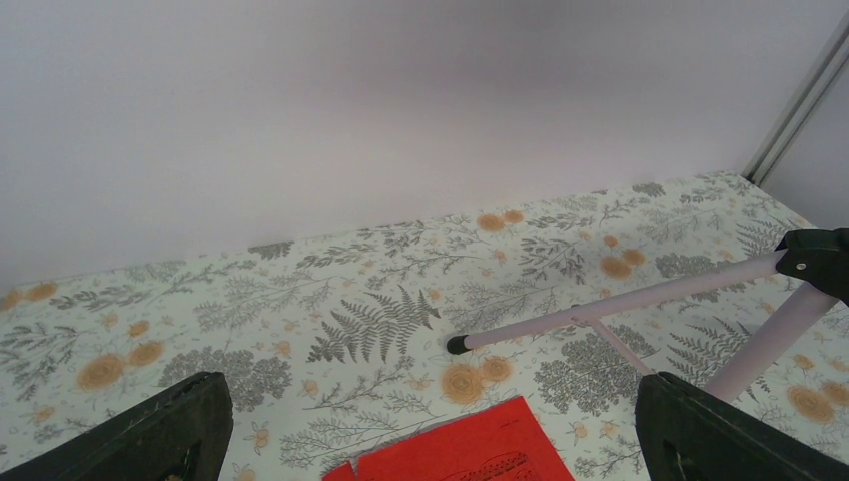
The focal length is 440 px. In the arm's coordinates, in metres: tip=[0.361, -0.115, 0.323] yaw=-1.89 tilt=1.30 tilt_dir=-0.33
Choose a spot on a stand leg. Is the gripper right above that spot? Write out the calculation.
Stand leg: pixel (621, 306)
Where the gripper would land: below the image
Gap right in the image ≈ 0.155 m
Gap up in the image ≈ 0.174 m
Image right, in the arm's axes = (cos(yaw), sin(yaw)) = (cos(-1.89), sin(-1.89)) = (-0.314, -0.949)
Image up, in the arm's axes = (-sin(yaw), cos(yaw)) = (0.949, -0.314)
Move = gap right * image right + gap up * image up = 0.155 * (-0.314, -0.949) + 0.174 * (0.949, -0.314) = (0.116, -0.202) m
Goal = tip + move = (0.361, -0.115) + (0.116, -0.202) = (0.477, -0.317) m
Length of the move = sqrt(0.116^2 + (-0.202)^2) = 0.233 m
Lined up (within 0.02 m)? 0.233 >= 0.02, so no
